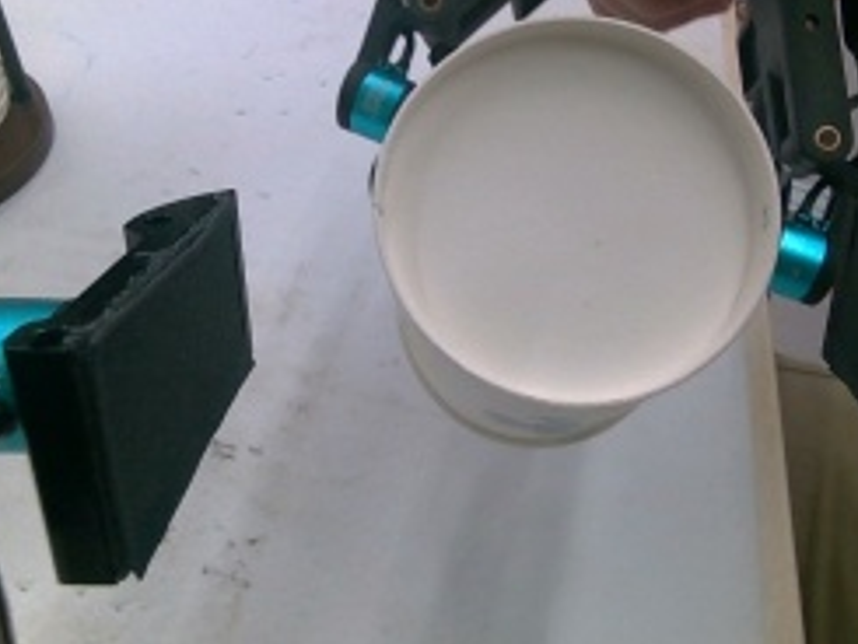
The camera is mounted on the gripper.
Question: Am I right that the white paper cup at pixel (576, 187) is wider than 12cm? (Y/N)
Answer: N

